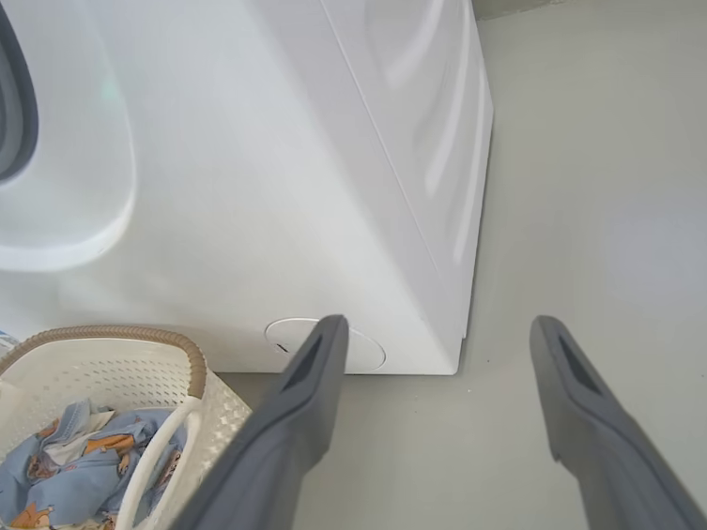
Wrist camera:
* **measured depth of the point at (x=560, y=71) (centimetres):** 64.9
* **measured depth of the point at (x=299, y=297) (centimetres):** 35.0
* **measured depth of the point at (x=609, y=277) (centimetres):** 42.0
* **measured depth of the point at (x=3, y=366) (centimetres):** 49.8
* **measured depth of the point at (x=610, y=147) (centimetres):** 51.9
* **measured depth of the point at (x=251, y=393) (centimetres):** 52.0
